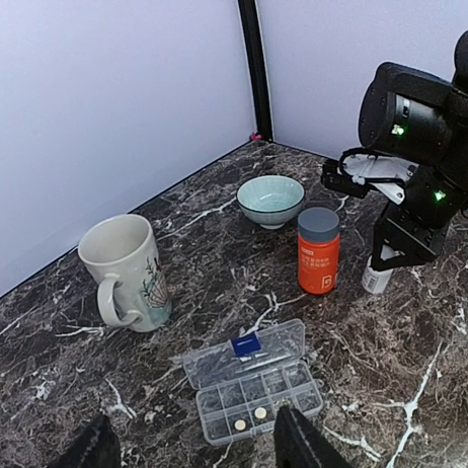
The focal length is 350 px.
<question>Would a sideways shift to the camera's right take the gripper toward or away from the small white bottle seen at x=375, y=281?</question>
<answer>Toward</answer>
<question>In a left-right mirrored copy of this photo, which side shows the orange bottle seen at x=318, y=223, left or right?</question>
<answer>Left</answer>
